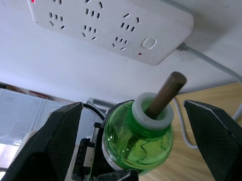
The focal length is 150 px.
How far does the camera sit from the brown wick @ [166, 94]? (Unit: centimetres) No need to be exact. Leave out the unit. 7
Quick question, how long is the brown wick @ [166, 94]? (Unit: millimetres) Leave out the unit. 27
